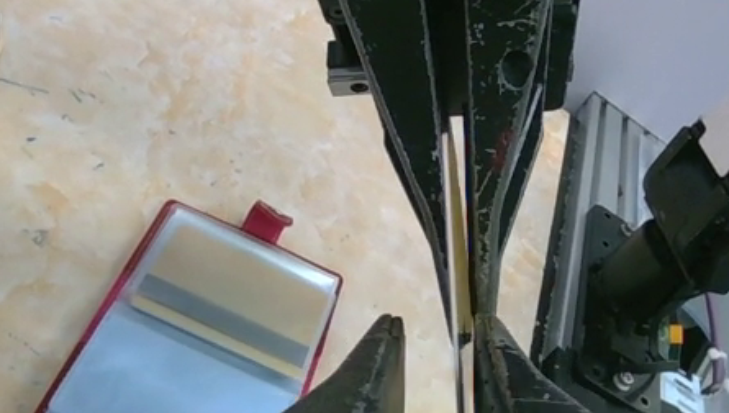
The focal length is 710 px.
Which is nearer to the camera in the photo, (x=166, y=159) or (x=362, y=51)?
(x=362, y=51)

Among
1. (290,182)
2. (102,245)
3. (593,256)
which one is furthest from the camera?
(593,256)

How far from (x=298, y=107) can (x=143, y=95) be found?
4.20 inches

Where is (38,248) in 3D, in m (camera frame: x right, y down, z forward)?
(-0.148, 0.020, 0.340)

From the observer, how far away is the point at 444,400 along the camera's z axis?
0.390 m

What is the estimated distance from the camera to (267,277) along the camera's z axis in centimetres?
37.0

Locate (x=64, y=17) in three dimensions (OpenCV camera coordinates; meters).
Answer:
(-0.179, -0.113, 0.450)

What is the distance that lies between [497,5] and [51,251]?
260mm

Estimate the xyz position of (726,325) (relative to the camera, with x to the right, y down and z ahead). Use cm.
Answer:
(31.4, 10.3, 57.9)

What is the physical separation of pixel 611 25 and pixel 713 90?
0.432ft

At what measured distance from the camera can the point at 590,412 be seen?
16.68 inches

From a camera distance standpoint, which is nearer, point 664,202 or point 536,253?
point 664,202

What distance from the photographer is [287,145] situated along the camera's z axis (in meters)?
0.472

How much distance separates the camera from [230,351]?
0.337m

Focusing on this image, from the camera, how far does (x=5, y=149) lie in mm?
368

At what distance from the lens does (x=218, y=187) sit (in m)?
0.418

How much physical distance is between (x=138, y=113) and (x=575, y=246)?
1.083 ft

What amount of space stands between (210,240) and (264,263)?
29 mm

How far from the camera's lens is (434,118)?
17.8cm

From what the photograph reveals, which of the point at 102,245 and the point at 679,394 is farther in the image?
the point at 679,394

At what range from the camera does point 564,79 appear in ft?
0.715

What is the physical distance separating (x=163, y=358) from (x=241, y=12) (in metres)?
0.308

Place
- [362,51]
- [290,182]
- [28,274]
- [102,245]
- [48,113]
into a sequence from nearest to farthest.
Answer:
[362,51], [28,274], [102,245], [48,113], [290,182]
